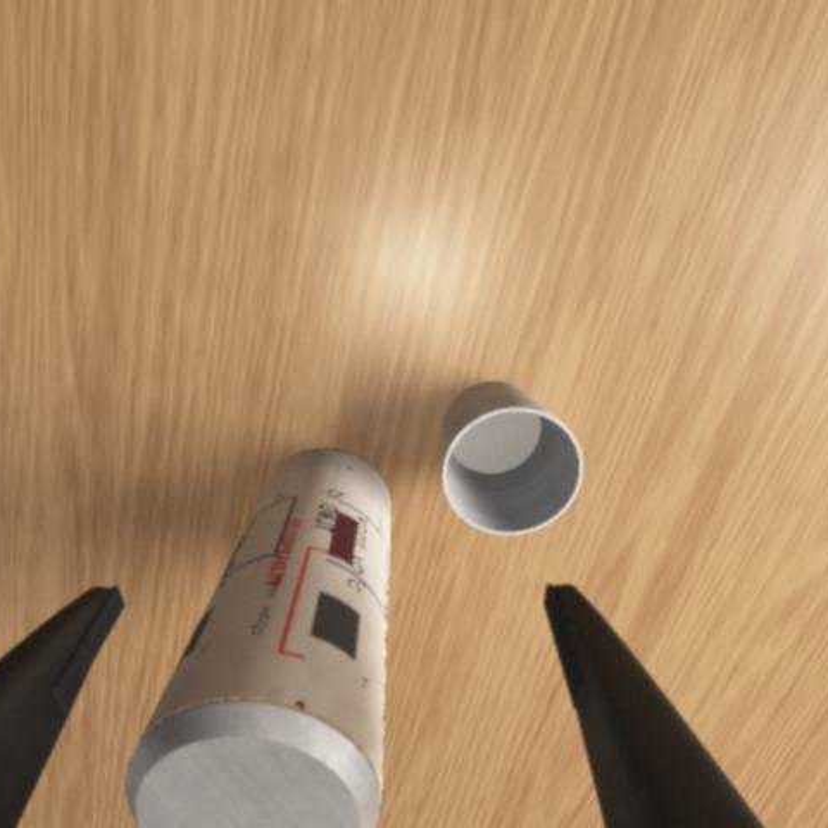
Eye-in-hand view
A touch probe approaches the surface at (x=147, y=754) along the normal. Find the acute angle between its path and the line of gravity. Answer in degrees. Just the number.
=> 45
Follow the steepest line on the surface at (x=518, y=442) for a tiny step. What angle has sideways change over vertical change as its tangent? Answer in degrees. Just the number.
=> 90
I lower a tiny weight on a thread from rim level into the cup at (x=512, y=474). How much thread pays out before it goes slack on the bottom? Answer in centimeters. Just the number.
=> 4.1
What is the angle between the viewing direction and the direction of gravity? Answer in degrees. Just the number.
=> 19
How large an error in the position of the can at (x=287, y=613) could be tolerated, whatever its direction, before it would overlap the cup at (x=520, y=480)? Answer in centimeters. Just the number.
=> 2.6
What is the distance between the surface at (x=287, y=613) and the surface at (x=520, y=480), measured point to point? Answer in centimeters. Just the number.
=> 11.9
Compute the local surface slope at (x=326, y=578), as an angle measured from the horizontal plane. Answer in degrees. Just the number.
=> 90
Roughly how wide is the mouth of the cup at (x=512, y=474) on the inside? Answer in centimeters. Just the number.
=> 4.5
